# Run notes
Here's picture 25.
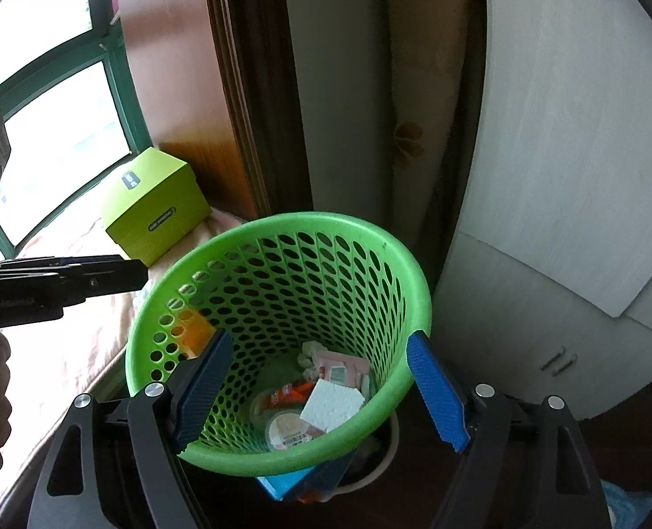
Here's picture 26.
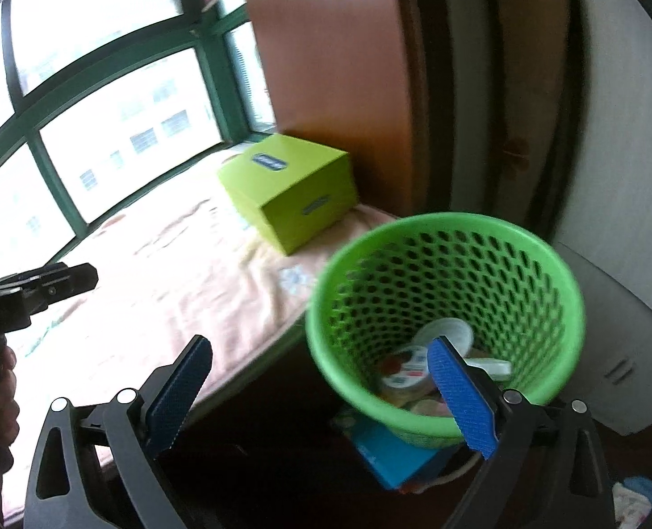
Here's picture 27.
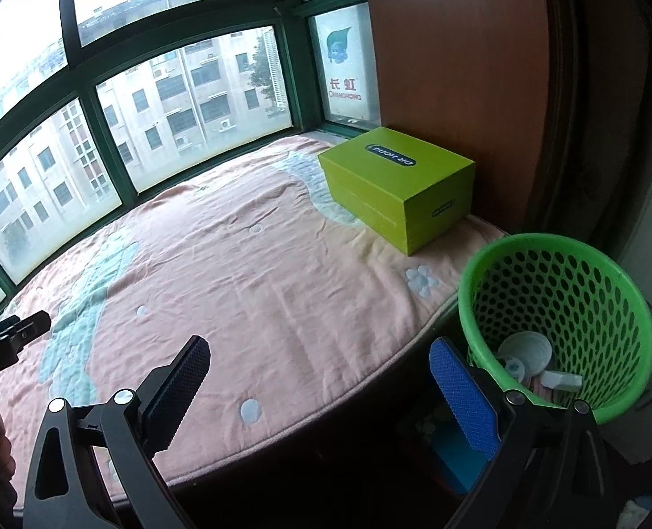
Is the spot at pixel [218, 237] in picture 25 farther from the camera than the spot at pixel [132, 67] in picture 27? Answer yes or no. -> no
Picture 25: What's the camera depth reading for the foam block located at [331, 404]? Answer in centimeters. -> 28.7 cm
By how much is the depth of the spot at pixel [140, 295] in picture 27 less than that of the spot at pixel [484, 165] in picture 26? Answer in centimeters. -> 13.9 cm
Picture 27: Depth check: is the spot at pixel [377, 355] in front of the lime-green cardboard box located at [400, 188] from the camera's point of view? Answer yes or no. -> yes
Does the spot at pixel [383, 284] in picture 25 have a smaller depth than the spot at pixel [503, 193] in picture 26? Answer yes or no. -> yes
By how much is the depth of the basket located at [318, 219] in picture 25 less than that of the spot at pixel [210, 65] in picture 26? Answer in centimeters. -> 34.2 cm
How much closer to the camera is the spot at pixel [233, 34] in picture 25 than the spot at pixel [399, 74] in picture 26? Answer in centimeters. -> 5.7 cm
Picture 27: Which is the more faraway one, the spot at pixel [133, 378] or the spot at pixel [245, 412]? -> the spot at pixel [133, 378]
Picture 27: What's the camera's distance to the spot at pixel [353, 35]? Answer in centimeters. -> 73.2 cm
